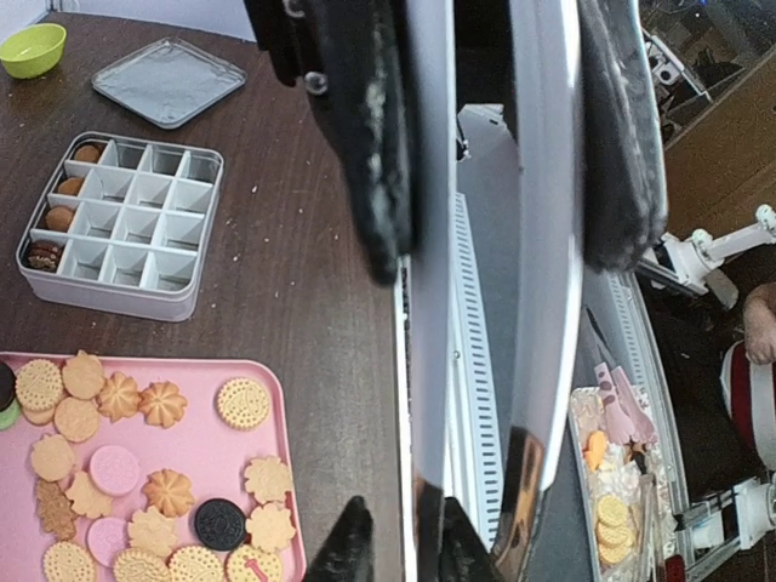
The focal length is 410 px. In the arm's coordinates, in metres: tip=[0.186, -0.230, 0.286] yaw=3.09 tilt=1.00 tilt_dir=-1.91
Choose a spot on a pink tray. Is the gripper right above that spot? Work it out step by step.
Pink tray: pixel (200, 448)
Spot straight below the gripper: (275, 508)
Error right in the picture ≈ -0.070 m
Error up in the picture ≈ 0.044 m
Picture right, in the arm's axes = (cos(yaw), sin(yaw)) = (cos(3.09), sin(3.09)) = (-0.999, 0.052)
Picture up, in the arm's axes = (-sin(yaw), cos(yaw)) = (-0.052, -0.999)
Move = error right * picture right + error up * picture up = -0.070 * (-0.999, 0.052) + 0.044 * (-0.052, -0.999) = (0.068, -0.048) m
Goal = tip + move = (0.186, -0.230) + (0.068, -0.048) = (0.254, -0.278) m
Length of the move = sqrt(0.068^2 + (-0.048)^2) = 0.083 m
Lined up (within 0.02 m)? 0.083 >= 0.02, so no
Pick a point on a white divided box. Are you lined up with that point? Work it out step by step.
White divided box: pixel (133, 245)
Spot straight below the gripper: (275, 508)
Error right in the picture ≈ -0.166 m
Error up in the picture ≈ 0.198 m
Picture right, in the arm's axes = (cos(yaw), sin(yaw)) = (cos(3.09), sin(3.09)) = (-0.999, 0.052)
Picture up, in the arm's axes = (-sin(yaw), cos(yaw)) = (-0.052, -0.999)
Move = error right * picture right + error up * picture up = -0.166 * (-0.999, 0.052) + 0.198 * (-0.052, -0.999) = (0.156, -0.206) m
Goal = tip + move = (0.186, -0.230) + (0.156, -0.206) = (0.342, -0.436) m
Length of the move = sqrt(0.156^2 + (-0.206)^2) = 0.258 m
Lined up (within 0.02 m)? 0.258 >= 0.02, so no
